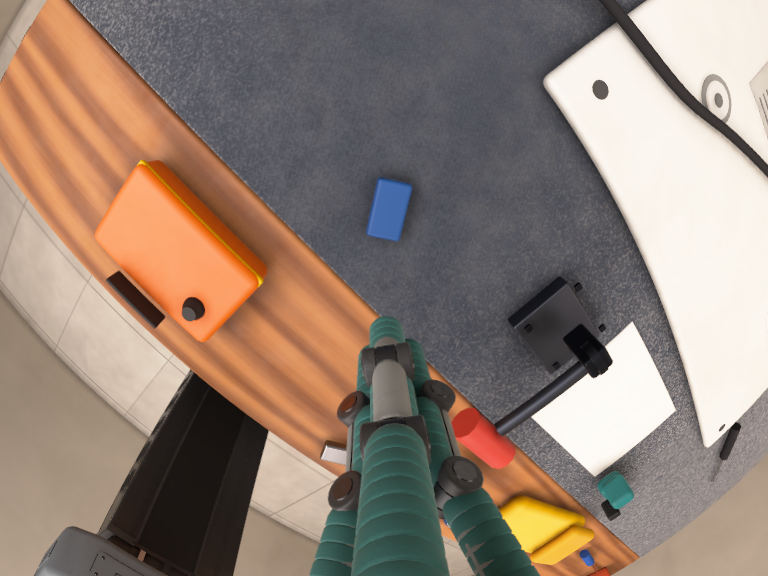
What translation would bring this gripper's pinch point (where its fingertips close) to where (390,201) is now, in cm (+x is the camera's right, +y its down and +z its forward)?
(0.3, -11.6, 19.1)

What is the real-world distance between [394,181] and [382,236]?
56 mm

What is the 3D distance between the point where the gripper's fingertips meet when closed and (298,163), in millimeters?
261

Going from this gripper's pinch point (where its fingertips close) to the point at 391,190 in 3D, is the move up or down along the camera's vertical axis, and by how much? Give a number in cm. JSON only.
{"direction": "up", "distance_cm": 12.6}

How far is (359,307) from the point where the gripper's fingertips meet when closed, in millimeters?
255

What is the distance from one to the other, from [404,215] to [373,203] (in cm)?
3.3

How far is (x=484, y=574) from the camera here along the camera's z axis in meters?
0.081

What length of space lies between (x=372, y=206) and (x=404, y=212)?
3.2cm

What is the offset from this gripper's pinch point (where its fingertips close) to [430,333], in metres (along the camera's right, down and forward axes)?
(0.052, 0.022, 0.271)

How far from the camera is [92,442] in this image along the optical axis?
118.6 cm

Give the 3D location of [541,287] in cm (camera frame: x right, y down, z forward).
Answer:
(18.7, -0.1, 42.8)

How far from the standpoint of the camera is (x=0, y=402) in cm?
89.6

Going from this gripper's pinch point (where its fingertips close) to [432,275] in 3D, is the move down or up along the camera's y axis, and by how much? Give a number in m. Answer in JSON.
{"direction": "up", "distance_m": 0.045}

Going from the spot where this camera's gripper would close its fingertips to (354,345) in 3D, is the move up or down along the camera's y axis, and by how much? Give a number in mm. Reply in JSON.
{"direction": "down", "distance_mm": 36}

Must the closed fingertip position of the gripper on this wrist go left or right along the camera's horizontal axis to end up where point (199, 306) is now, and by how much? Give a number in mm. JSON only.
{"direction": "left", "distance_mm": 190}

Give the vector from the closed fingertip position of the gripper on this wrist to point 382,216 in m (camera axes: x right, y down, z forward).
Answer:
(-0.004, -0.102, 0.196)

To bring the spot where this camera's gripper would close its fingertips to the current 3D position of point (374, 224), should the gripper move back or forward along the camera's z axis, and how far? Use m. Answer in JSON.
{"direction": "forward", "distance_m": 0.199}

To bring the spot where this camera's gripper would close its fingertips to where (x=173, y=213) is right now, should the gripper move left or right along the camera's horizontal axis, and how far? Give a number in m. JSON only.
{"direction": "left", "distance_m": 0.205}

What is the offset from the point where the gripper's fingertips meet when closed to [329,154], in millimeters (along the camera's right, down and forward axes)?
(-57, -164, 187)

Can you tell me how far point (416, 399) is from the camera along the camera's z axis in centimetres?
13.9
